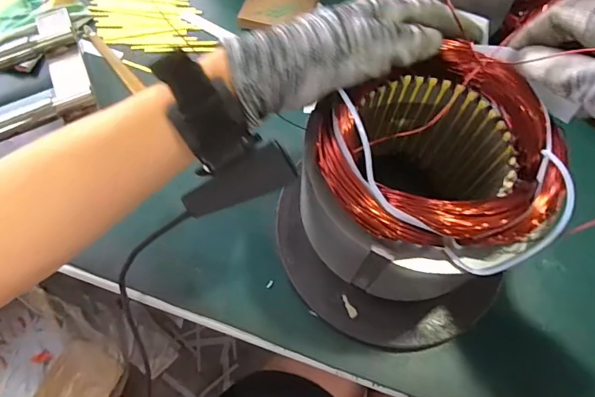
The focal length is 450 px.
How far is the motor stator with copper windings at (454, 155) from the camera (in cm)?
31.0
